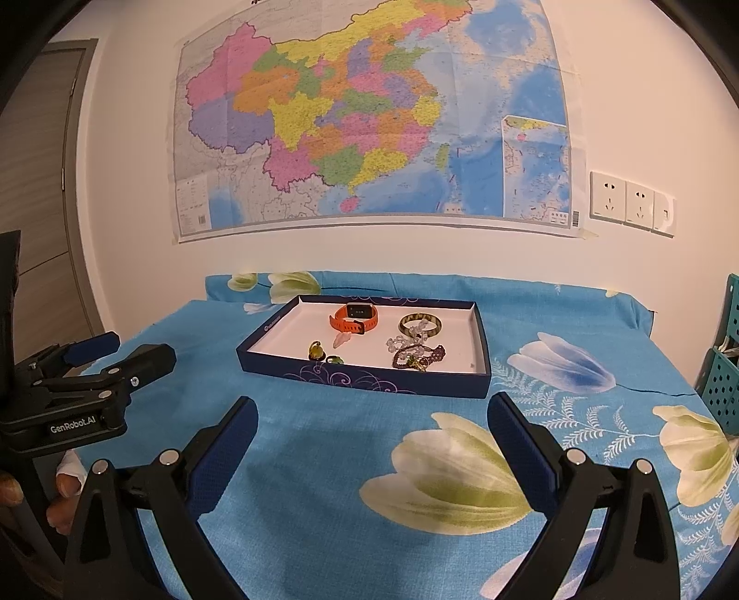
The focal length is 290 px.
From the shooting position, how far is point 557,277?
447mm

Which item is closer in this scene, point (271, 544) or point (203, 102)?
point (271, 544)

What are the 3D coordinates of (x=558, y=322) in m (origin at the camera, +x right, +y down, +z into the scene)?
(0.315, 0.006, 0.401)

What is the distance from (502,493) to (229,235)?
2.233 ft

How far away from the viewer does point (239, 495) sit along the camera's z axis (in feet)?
0.580

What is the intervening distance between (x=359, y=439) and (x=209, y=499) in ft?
0.611

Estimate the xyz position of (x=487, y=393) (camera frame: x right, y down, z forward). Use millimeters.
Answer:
(119, 75, 267)

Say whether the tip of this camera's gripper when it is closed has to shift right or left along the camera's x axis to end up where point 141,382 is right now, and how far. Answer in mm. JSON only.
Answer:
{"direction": "left", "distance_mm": 123}

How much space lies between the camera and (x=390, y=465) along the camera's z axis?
0.686 feet

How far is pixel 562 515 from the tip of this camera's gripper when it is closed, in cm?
9.8

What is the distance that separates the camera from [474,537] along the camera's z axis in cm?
14.0

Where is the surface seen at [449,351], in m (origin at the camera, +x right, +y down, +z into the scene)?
(0.102, 0.041, 0.357)

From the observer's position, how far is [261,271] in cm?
59.8

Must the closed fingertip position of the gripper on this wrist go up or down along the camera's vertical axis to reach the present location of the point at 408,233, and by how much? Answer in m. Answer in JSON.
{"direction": "up", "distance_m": 0.192}

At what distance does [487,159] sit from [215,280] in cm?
65.1

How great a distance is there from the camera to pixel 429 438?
0.758 feet

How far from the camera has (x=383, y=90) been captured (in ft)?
1.247

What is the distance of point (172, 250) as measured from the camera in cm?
65.0

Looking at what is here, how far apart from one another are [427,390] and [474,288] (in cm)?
26.8

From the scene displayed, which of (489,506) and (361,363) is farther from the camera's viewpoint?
(361,363)

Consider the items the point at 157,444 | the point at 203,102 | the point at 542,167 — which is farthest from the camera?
the point at 203,102

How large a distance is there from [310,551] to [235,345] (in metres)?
0.324

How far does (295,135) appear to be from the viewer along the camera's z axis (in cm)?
45.3

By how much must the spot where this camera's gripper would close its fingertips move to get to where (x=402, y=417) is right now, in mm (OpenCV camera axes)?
(29, 58, 129)

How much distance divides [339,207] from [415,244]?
15.8 centimetres

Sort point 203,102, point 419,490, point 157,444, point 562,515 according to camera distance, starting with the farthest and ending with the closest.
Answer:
point 203,102
point 157,444
point 419,490
point 562,515
